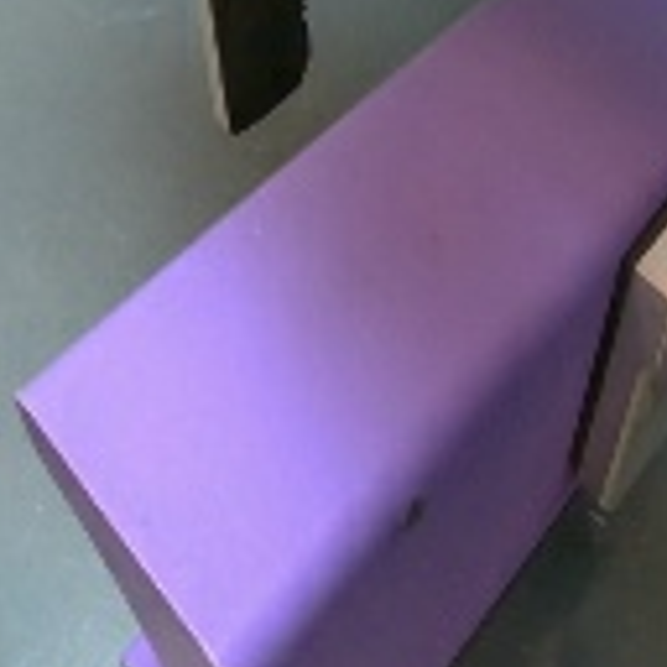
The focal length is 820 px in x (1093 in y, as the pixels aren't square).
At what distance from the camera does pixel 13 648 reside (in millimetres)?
132

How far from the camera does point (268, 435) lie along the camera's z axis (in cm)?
8.0

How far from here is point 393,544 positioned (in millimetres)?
80

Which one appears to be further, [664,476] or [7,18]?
[7,18]

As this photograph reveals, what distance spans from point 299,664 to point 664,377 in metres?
0.061

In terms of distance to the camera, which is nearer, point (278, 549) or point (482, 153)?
point (278, 549)

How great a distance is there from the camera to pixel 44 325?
0.166 metres

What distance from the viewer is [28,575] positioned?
139mm

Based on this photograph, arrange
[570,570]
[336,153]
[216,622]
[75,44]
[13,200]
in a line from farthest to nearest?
[75,44], [13,200], [570,570], [336,153], [216,622]

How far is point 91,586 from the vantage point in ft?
0.451

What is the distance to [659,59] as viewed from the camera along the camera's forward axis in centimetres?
11.2

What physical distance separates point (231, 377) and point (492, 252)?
32 millimetres

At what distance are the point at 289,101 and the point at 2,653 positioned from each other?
113 mm

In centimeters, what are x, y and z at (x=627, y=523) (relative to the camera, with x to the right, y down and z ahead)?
(5.3, 2.6, 14.1)

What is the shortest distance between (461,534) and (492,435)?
0.040 feet

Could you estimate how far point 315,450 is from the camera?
79 millimetres

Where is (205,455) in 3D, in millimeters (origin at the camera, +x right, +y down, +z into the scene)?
(-12, 9, 78)

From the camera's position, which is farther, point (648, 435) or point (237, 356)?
point (648, 435)

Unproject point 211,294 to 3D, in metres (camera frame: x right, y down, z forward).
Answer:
(-0.013, -0.003, 0.090)

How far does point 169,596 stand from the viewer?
2.80 inches

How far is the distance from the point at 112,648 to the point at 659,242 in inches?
3.76

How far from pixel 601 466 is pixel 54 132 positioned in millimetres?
138

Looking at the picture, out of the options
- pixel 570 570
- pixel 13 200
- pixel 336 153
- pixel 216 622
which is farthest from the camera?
pixel 13 200
